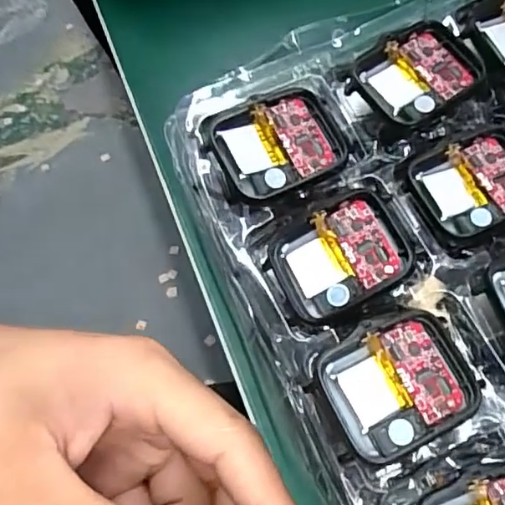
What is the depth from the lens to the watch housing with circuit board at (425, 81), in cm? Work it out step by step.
Edges: (375, 107), (455, 44)
Actual span across the line of sight ≈ 3.9 cm
Span in pixels = √((455 - 375)² + (107 - 44)²) = 102 px
Focal length ≈ 580 px
Depth = focal length × actual span / span in pixels = 580 × 3.9 / 102 = 22.2 cm
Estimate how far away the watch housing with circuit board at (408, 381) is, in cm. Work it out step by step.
Edges: (340, 423), (454, 356)
Actual span across the line of sight ≈ 4.0 cm
Span in pixels = √((454 - 340)² + (423 - 356)²) = 132 px
Depth = focal length × actual span / span in pixels = 580 × 4.0 / 132 = 17.6 cm
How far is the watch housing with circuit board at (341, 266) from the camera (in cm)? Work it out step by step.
Edges: (284, 292), (393, 229)
Actual span across the line of sight ≈ 4.3 cm
Span in pixels = √((393 - 284)² + (292 - 229)²) = 126 px
Depth = focal length × actual span / span in pixels = 580 × 4.3 / 126 = 19.8 cm
